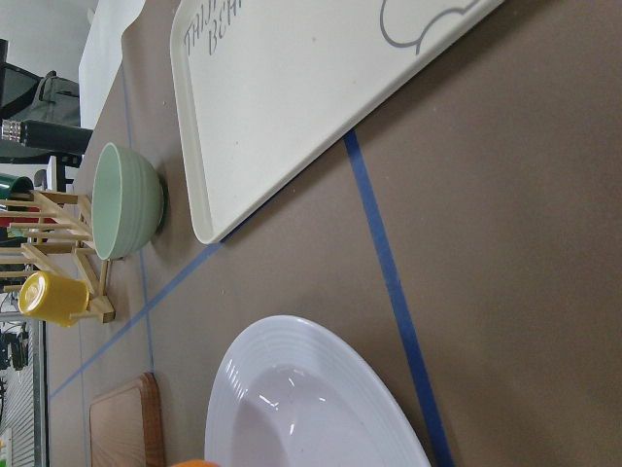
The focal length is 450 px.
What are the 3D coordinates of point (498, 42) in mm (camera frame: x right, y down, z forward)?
(82, -84, 197)

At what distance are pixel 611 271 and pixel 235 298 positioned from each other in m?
0.28

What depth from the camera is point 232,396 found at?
12.20 inches

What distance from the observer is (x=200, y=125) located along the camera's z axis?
44.2 centimetres

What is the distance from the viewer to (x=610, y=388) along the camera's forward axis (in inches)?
6.26

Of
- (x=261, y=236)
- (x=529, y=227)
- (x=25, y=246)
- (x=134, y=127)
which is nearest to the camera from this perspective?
(x=529, y=227)

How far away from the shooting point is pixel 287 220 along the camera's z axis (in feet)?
1.06

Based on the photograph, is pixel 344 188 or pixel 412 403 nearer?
pixel 412 403

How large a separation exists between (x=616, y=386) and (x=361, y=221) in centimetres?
14.5

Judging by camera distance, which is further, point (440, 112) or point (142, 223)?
point (142, 223)

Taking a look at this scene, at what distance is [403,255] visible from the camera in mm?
236

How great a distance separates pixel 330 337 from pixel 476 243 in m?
0.08

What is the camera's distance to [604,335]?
0.16 meters

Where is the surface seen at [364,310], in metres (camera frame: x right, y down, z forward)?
(0.031, 0.045, 0.257)

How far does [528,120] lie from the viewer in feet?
0.61

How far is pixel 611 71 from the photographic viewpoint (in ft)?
0.53

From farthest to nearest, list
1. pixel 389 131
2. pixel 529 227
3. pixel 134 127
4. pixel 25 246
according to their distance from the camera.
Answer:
pixel 25 246, pixel 134 127, pixel 389 131, pixel 529 227

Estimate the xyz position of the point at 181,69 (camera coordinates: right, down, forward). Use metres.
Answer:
(-0.139, -0.173, 0.478)

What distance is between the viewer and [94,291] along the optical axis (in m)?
0.71

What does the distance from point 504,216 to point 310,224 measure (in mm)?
136

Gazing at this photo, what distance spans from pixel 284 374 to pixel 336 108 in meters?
0.17

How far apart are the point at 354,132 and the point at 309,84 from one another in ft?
0.20

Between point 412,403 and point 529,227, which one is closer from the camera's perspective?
point 529,227
